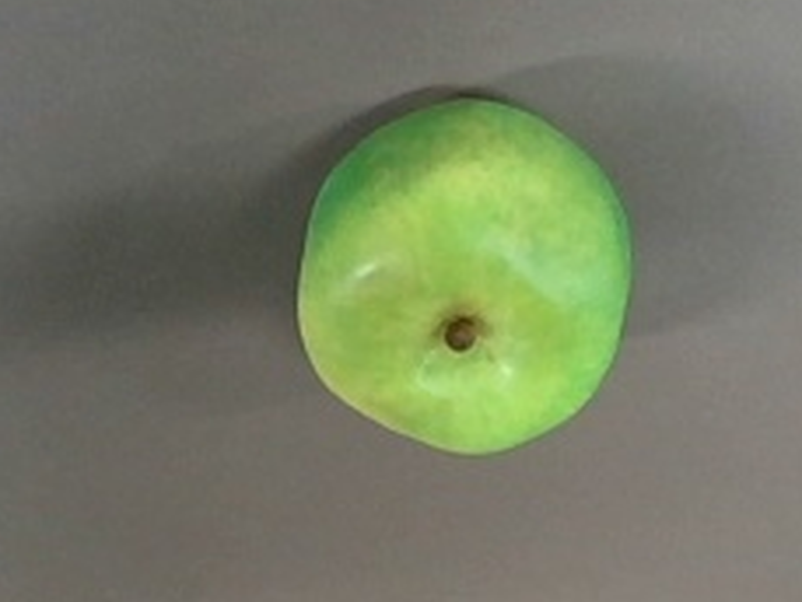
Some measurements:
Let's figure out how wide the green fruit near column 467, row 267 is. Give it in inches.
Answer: about 3.0 in
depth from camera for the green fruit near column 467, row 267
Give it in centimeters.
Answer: about 29.5 cm
